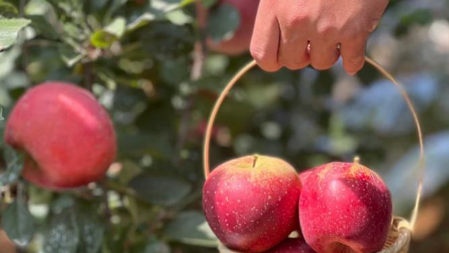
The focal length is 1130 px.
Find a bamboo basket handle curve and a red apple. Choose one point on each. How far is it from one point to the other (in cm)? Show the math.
Bamboo basket handle curve: pixel (368, 61), depth: about 89.9 cm
Red apple: pixel (62, 135), depth: about 97.0 cm
Difference across the image: about 26.3 cm
Depth difference = 97.0 - 89.9 = 7.1 cm
Distance = sqrt(difference across the image^2 + depth difference^2) = sqrt(26.3^2 + 7.1^2) = 27.2 cm
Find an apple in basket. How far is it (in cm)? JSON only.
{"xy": [344, 210], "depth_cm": 85.1}
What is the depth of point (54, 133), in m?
0.97
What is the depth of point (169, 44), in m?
1.17
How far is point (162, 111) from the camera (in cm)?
128.4
